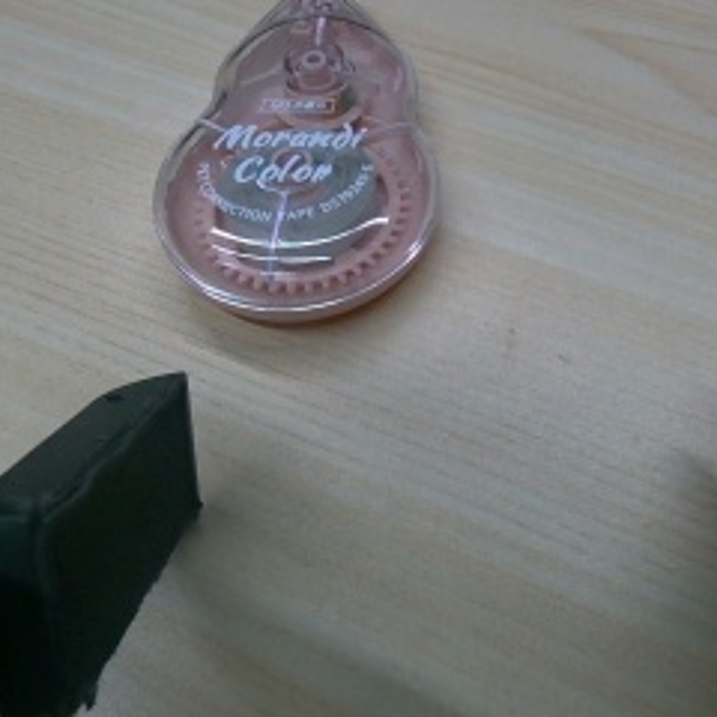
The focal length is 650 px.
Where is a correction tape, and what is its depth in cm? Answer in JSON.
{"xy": [300, 180], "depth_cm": 11.2}
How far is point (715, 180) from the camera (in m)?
0.134
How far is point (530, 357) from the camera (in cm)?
11.5
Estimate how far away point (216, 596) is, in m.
0.097
